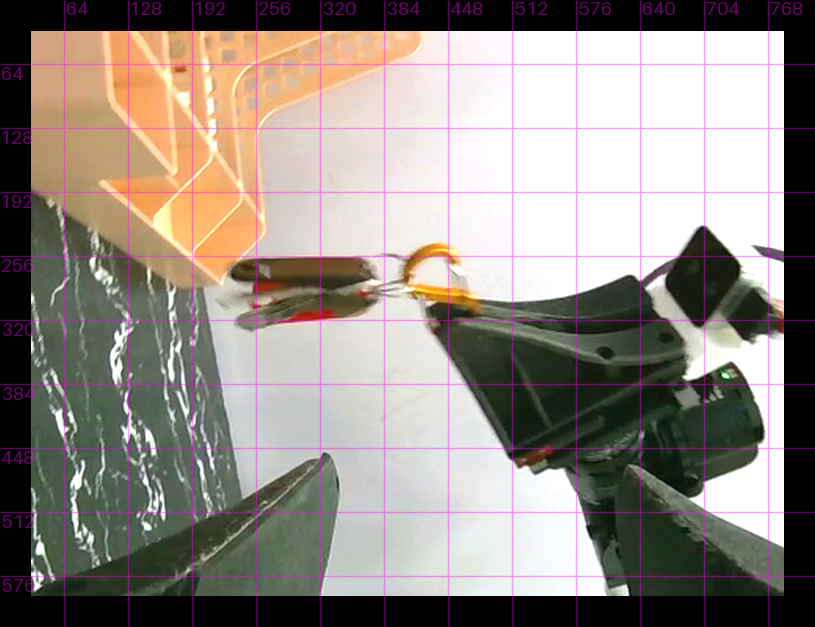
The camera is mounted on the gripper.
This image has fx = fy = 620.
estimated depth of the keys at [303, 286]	21 centimeters
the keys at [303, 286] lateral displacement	left 6 centimeters
